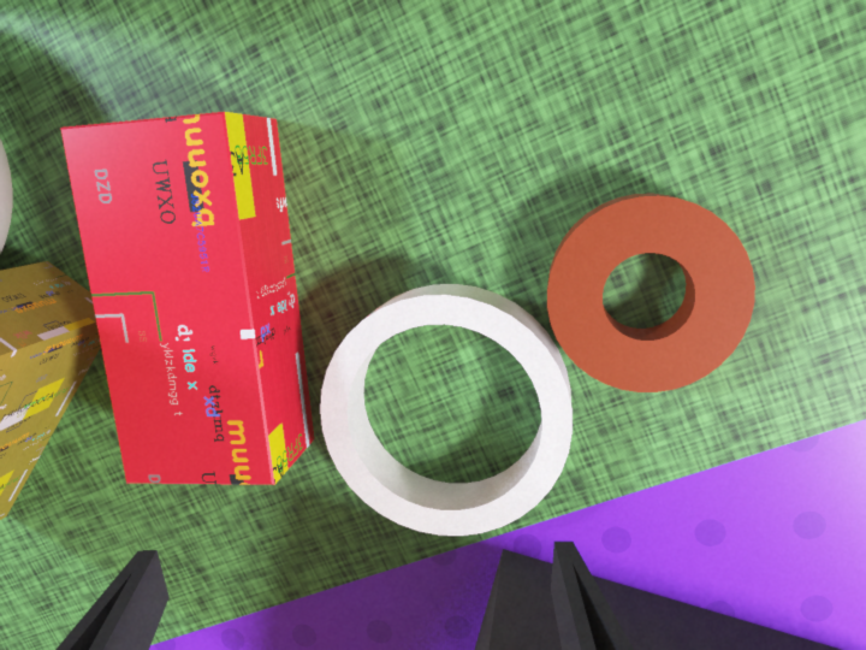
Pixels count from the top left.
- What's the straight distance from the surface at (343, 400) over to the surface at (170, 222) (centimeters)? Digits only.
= 9.1
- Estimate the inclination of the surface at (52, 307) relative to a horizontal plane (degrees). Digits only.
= 90
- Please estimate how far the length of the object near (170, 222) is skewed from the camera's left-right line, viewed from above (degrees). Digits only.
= 86
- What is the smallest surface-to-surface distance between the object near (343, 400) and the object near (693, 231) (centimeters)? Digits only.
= 0.4
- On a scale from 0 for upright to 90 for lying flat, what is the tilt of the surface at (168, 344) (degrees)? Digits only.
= 90
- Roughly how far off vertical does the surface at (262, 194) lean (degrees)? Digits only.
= 0
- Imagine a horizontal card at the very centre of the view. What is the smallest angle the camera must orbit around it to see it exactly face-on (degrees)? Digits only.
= 17
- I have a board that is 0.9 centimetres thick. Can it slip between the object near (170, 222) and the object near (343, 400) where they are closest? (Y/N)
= Y
